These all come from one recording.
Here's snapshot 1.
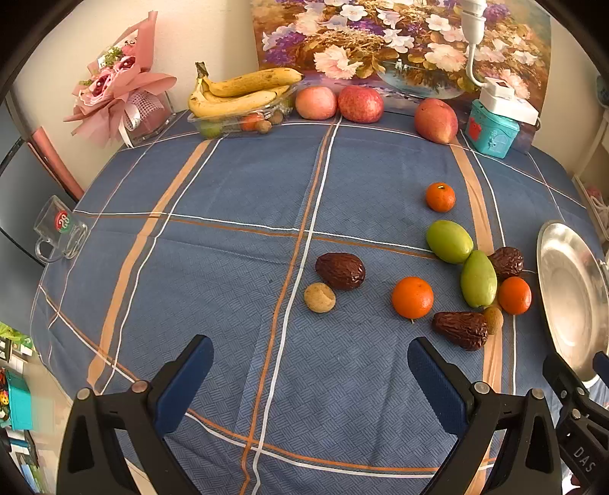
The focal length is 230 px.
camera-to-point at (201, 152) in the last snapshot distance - 35.1 cm.
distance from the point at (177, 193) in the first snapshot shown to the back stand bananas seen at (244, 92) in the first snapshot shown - 21.6 cm.
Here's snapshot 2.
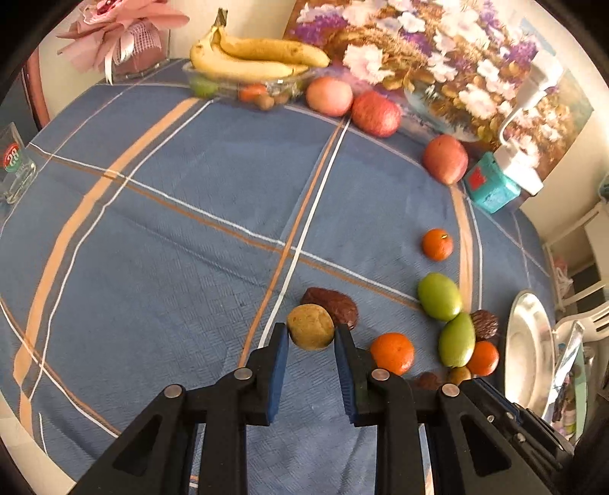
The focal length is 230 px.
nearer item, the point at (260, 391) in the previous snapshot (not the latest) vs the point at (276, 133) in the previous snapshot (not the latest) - The point at (260, 391) in the previous snapshot (not the latest).
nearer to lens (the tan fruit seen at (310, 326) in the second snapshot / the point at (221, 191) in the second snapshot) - The tan fruit seen at (310, 326) in the second snapshot.
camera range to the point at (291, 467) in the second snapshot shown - 13.0 cm.
